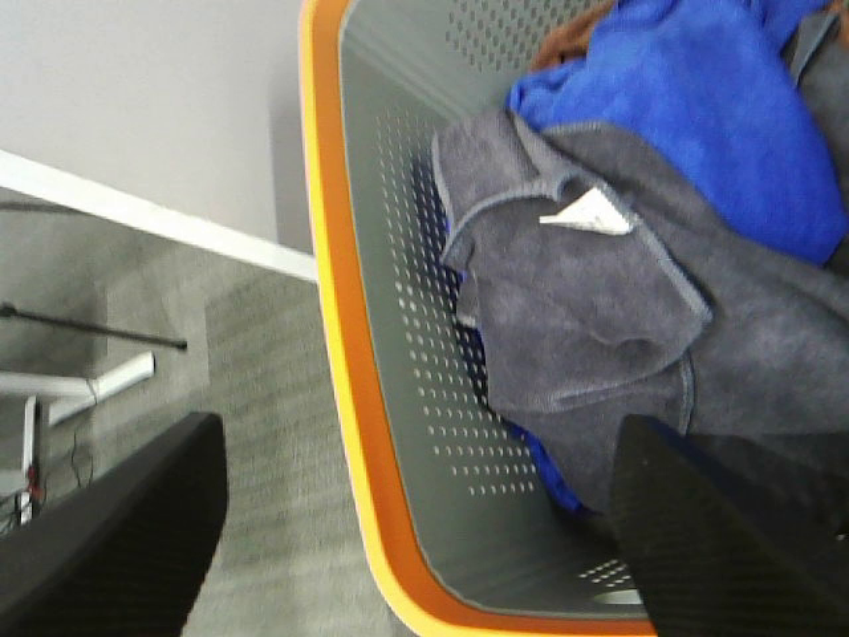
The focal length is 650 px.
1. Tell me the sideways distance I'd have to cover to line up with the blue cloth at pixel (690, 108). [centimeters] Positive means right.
+14.4
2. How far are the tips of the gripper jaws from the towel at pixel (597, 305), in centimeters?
20.7
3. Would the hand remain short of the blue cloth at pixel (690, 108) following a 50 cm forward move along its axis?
no
